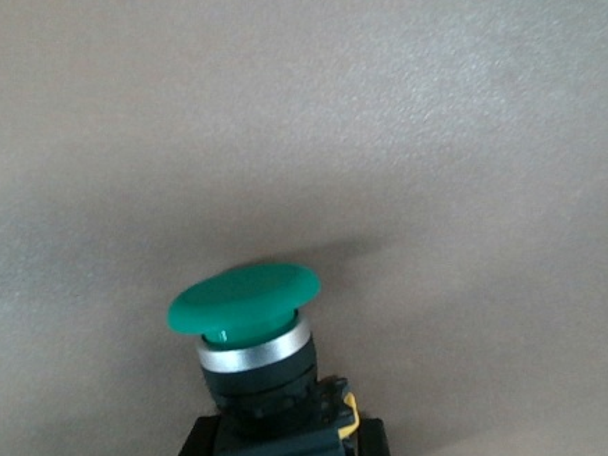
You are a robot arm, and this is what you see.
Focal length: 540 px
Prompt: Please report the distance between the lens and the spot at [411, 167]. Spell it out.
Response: Fifteen centimetres.

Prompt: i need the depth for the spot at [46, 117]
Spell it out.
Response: Fifteen centimetres.

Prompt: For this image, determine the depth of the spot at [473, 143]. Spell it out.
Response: Fifteen centimetres.

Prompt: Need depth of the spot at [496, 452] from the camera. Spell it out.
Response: Sixteen centimetres.

